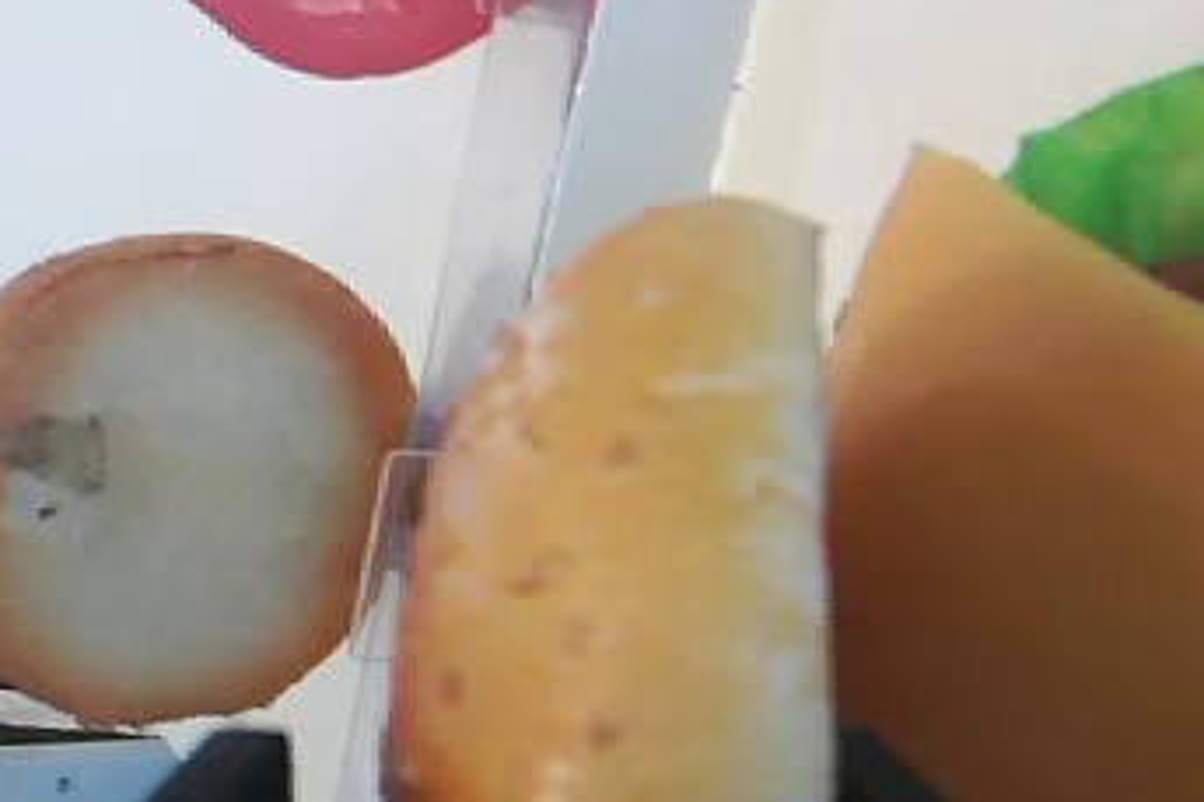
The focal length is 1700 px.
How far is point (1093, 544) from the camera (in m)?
0.148
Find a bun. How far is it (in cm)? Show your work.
Position in the image: (162, 429)
Endpoints: (75, 714), (222, 239)
Apparent size = √((222 − 75)² + (714 − 239)²) = 497 px
Real size ≈ 9.2 cm
Depth = focal length × real size ÷ apparent size = 1700 × 9.2 ÷ 497 = 31.5 cm
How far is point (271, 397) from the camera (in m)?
0.313
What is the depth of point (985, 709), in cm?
15.7
